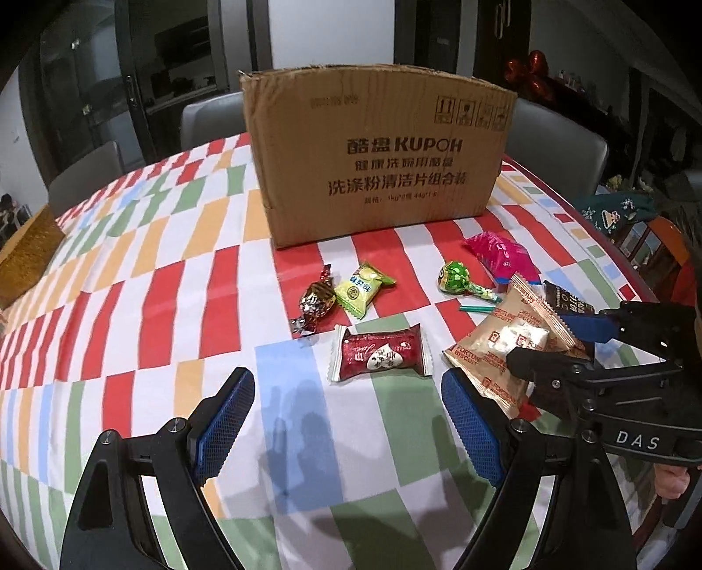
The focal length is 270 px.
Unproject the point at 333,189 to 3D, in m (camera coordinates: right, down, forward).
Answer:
(-0.011, -0.087, 0.203)

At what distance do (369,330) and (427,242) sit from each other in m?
0.113

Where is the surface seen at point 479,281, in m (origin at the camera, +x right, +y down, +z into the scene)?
(0.114, -0.015, 0.213)

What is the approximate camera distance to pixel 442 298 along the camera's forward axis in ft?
0.664

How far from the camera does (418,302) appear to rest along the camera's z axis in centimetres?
20.0

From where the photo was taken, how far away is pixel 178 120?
220.7 centimetres

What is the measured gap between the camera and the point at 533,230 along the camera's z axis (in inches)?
10.44

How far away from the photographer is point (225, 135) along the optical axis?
571 mm

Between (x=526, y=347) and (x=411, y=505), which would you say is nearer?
(x=411, y=505)

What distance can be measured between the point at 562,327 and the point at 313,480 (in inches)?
7.23

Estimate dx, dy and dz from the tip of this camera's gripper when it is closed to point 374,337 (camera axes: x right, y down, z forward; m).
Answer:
(0.016, -0.011, 0.031)

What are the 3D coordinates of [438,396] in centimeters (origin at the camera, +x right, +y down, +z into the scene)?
(5.6, 6.1, 15.4)

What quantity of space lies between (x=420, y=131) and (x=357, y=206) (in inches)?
3.32

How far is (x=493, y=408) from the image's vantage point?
80 mm

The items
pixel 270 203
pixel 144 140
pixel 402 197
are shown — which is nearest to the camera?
pixel 270 203

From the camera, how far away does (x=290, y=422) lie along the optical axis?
146 millimetres

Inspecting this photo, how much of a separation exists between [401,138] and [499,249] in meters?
0.118

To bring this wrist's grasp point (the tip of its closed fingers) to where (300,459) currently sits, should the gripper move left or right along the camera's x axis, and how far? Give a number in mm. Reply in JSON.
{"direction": "left", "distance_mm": 27}

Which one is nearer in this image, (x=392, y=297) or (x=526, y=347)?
(x=526, y=347)

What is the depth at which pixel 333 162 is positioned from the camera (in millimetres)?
183

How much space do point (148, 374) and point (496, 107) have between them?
361 mm

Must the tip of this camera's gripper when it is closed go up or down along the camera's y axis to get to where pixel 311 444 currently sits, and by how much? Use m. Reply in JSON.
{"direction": "down", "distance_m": 0.049}

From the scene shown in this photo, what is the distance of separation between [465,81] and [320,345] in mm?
231

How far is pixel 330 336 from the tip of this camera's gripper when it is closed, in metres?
0.054

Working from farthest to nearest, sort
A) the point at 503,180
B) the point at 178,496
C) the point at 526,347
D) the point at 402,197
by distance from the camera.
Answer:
the point at 503,180 > the point at 402,197 > the point at 526,347 > the point at 178,496

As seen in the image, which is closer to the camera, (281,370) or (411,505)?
(411,505)

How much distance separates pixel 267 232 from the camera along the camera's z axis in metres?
0.257
